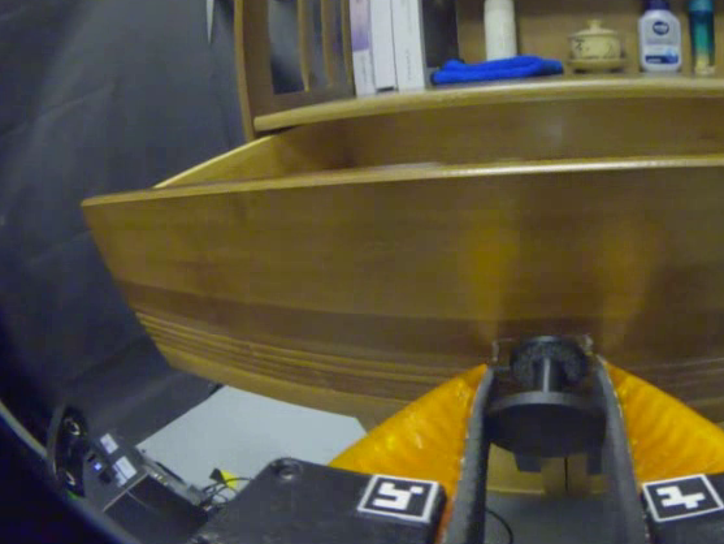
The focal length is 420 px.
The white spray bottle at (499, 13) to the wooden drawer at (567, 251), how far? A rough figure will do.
Around 20 in

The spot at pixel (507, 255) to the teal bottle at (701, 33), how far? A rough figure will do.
Around 22 in

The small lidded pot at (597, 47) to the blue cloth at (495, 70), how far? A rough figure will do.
Around 6 in

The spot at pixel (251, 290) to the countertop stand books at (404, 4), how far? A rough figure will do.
Around 17 in

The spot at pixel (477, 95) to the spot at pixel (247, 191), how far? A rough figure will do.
Around 7 in

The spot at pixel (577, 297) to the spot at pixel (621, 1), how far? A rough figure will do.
Around 22 in

